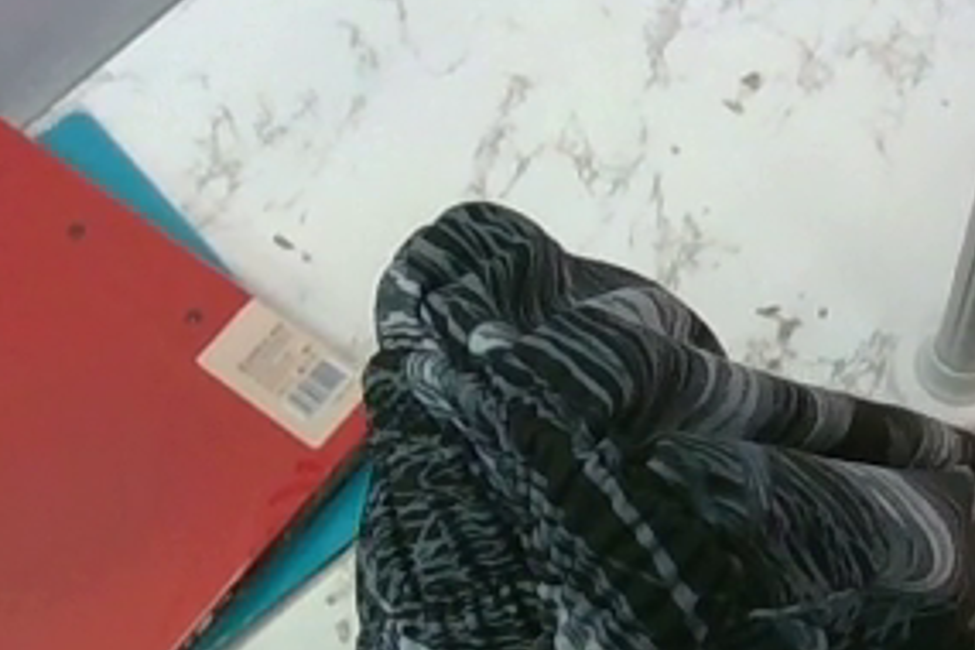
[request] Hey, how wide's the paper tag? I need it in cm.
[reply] 4.1 cm
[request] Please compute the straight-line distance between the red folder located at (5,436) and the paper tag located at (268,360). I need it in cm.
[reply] 12.8 cm
